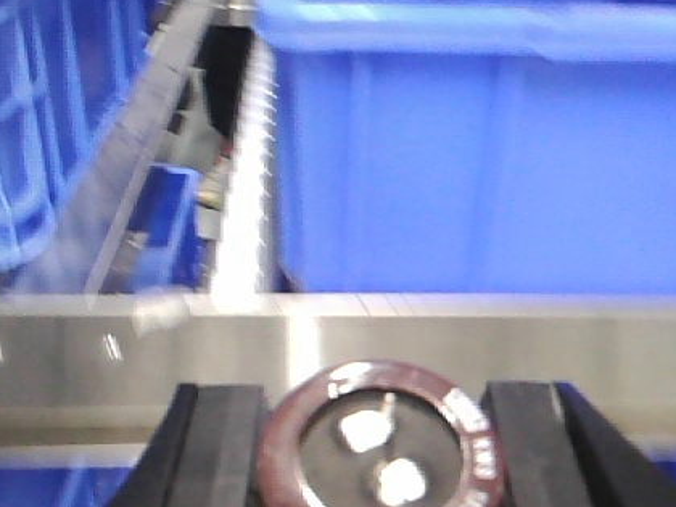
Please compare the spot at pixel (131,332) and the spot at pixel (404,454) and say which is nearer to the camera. the spot at pixel (404,454)
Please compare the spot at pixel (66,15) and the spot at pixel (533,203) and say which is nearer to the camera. the spot at pixel (533,203)
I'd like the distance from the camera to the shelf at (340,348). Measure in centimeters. 43.2cm
